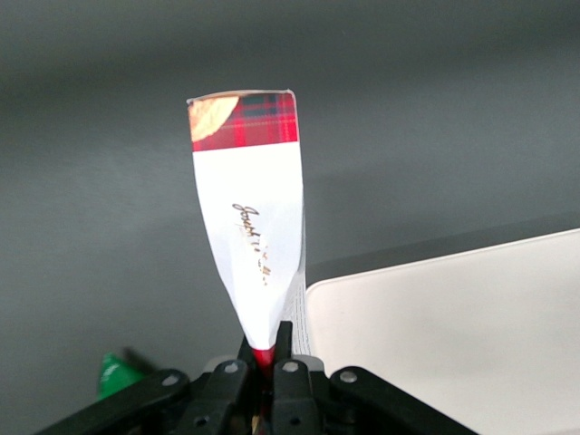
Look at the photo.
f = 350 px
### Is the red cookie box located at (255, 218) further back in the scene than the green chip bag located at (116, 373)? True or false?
False

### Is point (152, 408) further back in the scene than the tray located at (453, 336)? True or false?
False

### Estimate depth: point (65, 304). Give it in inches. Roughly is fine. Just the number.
17

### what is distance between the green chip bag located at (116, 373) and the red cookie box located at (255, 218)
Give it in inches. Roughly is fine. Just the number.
14

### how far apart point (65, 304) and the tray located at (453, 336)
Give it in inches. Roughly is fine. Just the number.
19

